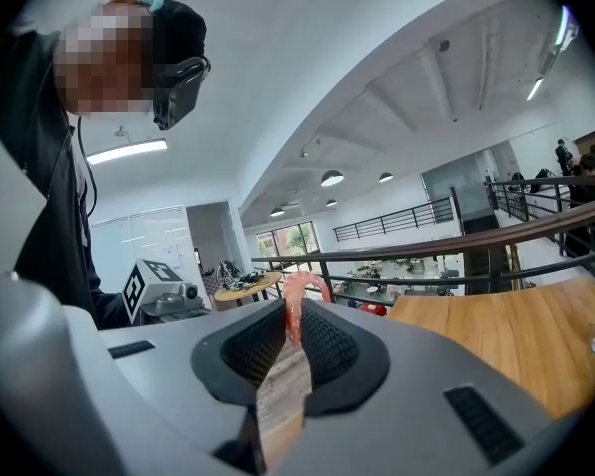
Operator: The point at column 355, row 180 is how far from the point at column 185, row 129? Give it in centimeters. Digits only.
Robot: 644.7
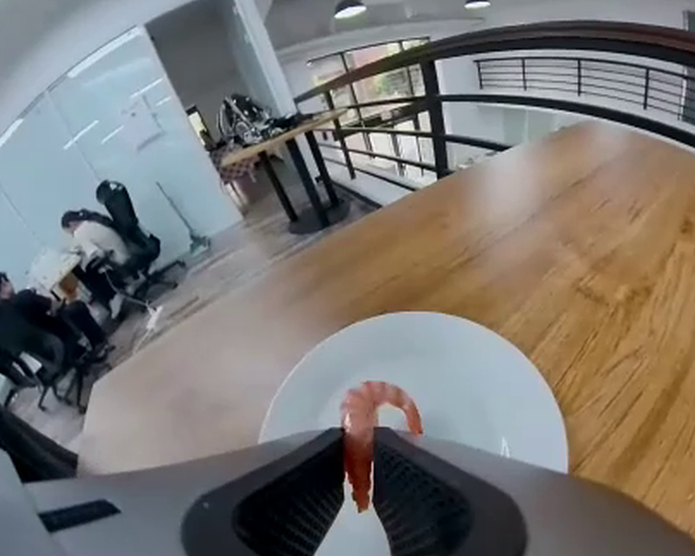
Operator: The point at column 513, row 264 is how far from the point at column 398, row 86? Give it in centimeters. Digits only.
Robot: 780.4
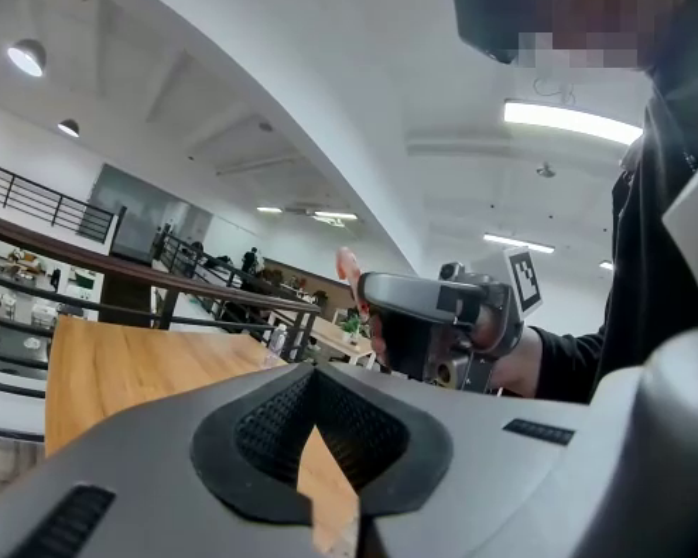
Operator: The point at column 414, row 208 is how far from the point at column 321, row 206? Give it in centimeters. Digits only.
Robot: 279.9
